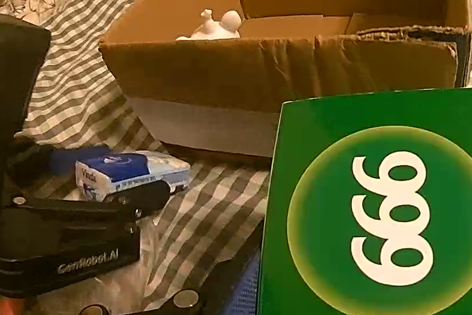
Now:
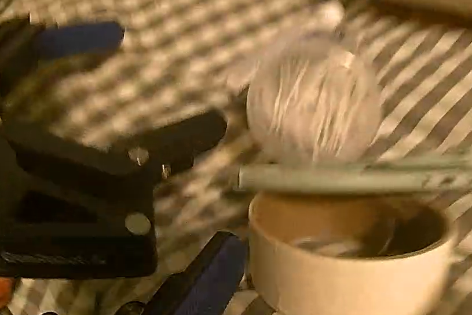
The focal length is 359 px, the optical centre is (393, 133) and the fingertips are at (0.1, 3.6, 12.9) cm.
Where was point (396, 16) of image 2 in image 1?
[186, 159]
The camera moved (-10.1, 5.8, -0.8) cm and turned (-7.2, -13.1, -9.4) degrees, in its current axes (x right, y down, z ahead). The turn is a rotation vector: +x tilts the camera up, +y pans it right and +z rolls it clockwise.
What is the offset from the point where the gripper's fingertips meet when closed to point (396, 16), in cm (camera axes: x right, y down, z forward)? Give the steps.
Match in image 1: (186, 159)
Lens distortion: too large to triangulate
Estimated depth ~ 27.3 cm
Right of the camera ~ 0.2 cm
Down from the camera ~ -9.3 cm
Offset = (right, down, depth) - fingertips = (0.2, -9.3, 27.3) - (0.1, 3.6, 12.9) = (0.1, -12.9, 14.4) cm
Would closing now pinch that exact spot? no
